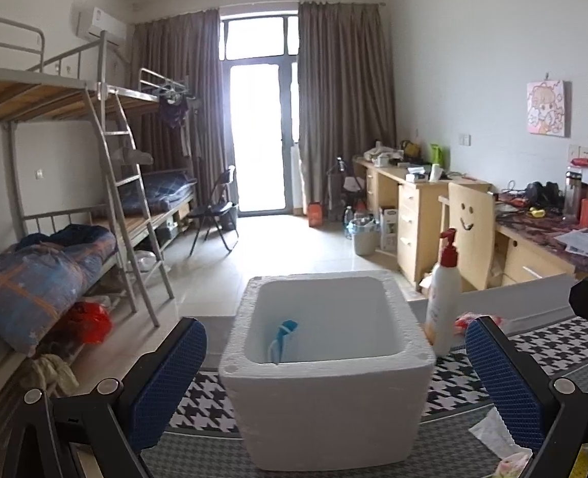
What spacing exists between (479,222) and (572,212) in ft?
1.525

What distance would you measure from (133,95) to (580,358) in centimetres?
266.4

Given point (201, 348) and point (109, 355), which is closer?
point (201, 348)

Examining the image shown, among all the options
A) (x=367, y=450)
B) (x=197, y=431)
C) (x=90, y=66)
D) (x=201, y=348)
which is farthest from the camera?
(x=90, y=66)

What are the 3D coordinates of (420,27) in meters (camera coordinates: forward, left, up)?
(2.430, -1.195, 2.117)

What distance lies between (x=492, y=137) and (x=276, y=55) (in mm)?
2859

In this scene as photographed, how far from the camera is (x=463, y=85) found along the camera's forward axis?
1934mm

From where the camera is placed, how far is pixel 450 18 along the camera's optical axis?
1857 mm

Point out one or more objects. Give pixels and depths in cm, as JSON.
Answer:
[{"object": "pump bottle", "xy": [445, 301], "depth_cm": 40.1}, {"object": "white foam box", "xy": [333, 388], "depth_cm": 22.1}]

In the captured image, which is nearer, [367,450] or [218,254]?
[367,450]

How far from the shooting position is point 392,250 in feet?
8.603

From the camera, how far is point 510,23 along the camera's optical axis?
1217 mm

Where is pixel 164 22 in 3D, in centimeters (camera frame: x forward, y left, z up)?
(308.3, 178.3, 271.7)

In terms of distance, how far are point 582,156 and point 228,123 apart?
3.579m

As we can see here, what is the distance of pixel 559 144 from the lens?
1.109m

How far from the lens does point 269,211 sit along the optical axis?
4.075m

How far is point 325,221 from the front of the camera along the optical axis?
11.941 feet

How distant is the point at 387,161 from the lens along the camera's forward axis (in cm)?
277.6
